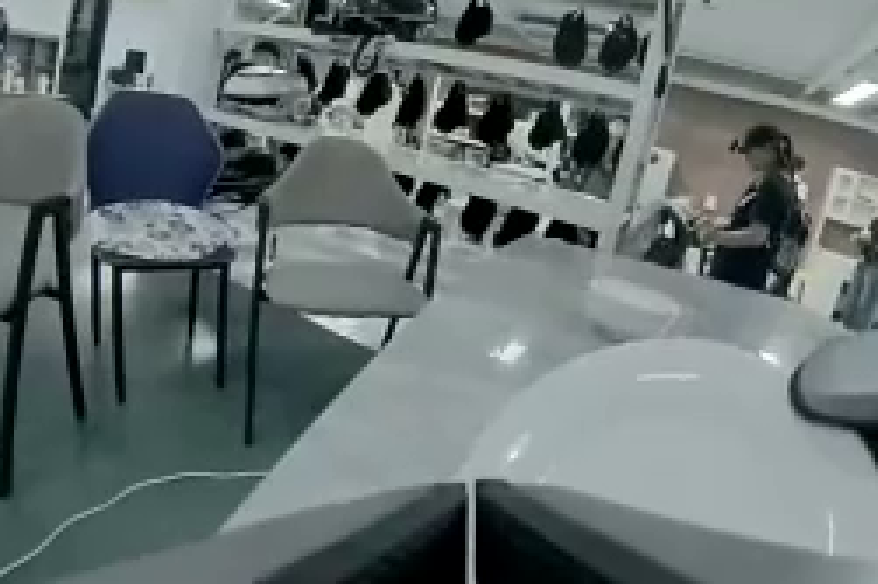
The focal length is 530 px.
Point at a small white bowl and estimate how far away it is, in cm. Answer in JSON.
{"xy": [627, 312], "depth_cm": 53.6}
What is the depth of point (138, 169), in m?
1.492
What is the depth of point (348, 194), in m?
1.544
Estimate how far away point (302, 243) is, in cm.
273.6
